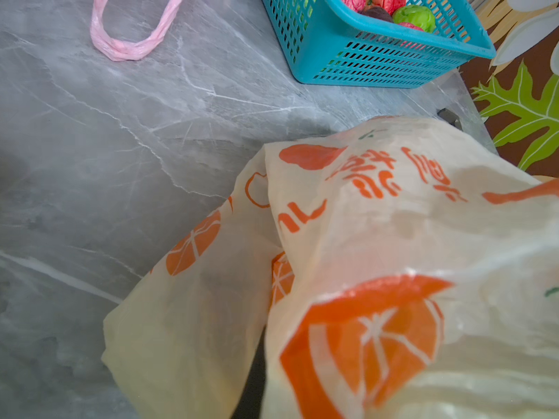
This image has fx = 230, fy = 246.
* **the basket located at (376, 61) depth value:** 292 mm.
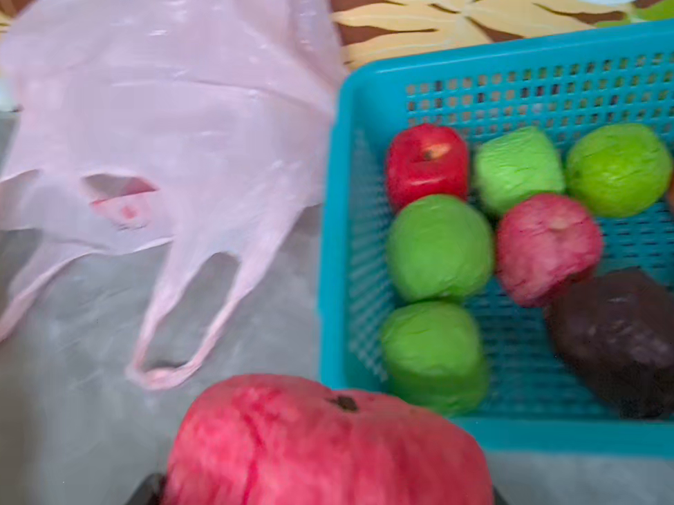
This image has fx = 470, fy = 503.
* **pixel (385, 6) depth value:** 410 mm.
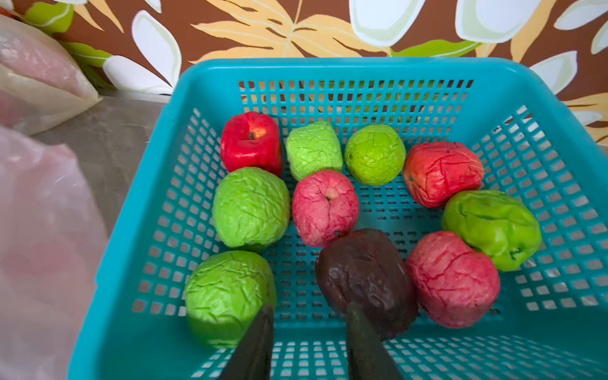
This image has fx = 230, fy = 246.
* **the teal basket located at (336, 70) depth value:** 235 mm.
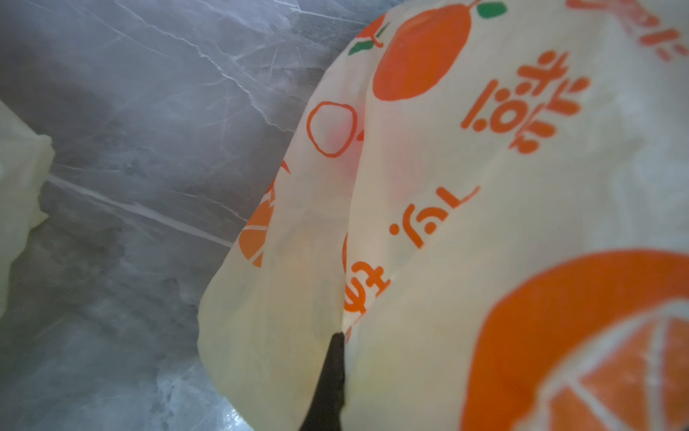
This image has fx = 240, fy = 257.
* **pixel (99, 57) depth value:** 149 mm.
